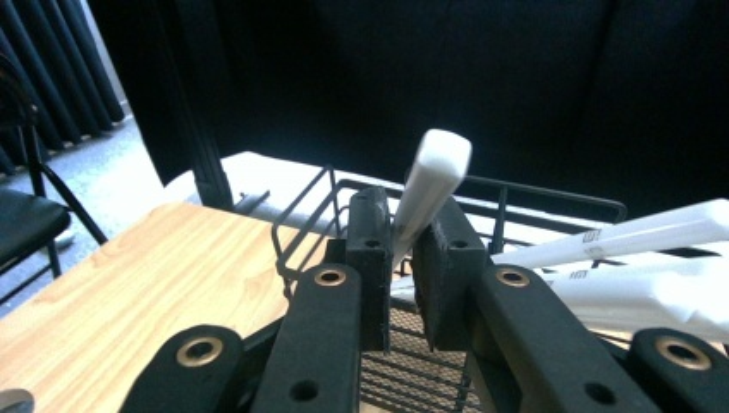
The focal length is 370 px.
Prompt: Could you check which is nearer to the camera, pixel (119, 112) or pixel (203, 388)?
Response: Pixel (203, 388).

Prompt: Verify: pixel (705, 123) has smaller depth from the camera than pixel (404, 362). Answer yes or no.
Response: No.

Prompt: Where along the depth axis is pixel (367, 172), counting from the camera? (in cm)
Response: ~131cm.

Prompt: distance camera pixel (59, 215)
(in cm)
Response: ~76cm.

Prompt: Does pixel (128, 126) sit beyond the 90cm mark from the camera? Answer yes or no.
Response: Yes.

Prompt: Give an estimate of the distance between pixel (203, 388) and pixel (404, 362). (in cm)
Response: ~25cm.

